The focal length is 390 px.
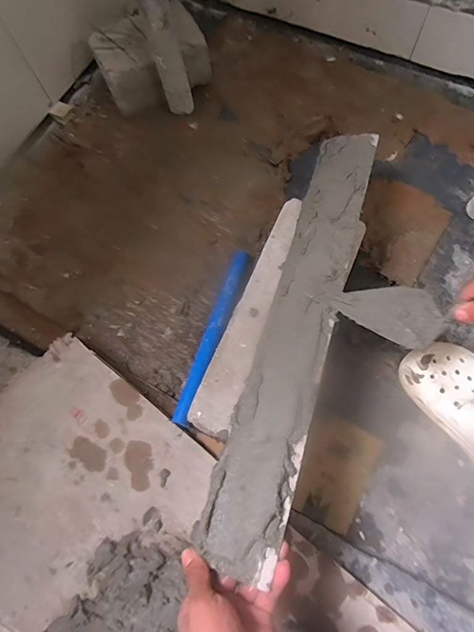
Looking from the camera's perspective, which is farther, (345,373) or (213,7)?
(213,7)

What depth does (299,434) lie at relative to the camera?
0.393 m

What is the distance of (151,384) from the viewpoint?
60.2cm

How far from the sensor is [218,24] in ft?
2.783

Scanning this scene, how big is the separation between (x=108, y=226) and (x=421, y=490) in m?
0.659

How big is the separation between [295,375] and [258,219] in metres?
0.350

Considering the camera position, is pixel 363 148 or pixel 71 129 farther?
pixel 71 129

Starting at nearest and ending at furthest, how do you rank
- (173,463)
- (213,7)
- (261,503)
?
(261,503) → (173,463) → (213,7)

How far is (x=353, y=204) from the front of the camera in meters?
0.515

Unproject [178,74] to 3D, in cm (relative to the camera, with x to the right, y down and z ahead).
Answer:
(-10.7, -44.0, 70.2)

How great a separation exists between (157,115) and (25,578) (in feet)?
2.555

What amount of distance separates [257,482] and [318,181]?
41.8cm

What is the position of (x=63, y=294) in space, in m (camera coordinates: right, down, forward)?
(-0.300, -0.037, 0.664)

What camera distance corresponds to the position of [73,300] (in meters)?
0.661

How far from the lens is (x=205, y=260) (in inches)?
26.39

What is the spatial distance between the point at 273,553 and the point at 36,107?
2.855 feet

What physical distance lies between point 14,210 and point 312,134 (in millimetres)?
585

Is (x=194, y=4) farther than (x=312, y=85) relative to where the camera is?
Yes

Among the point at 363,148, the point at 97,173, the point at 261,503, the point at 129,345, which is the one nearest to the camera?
the point at 261,503

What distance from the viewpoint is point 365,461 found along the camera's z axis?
0.545 m

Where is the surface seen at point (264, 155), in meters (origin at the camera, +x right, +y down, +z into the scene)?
(0.051, -0.299, 0.719)

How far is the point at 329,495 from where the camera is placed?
0.524m

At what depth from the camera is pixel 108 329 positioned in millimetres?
642
